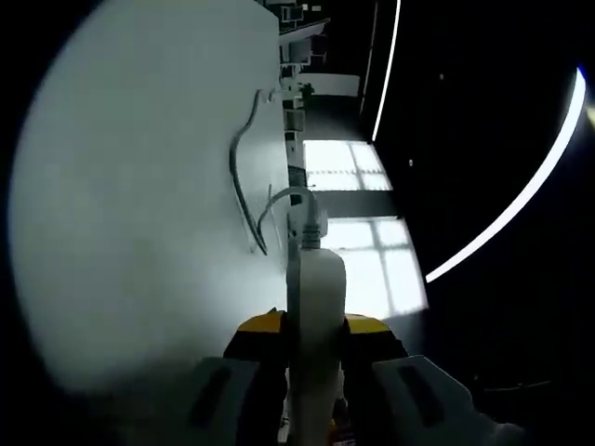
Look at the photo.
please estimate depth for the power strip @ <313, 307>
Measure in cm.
9 centimetres.
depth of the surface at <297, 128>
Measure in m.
2.91 metres.
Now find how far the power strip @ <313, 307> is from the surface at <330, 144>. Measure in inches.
184 inches.
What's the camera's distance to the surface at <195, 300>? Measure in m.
0.12 metres.
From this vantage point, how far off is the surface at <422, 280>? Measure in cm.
267 centimetres.
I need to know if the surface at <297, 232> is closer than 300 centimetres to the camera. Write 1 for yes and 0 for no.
1
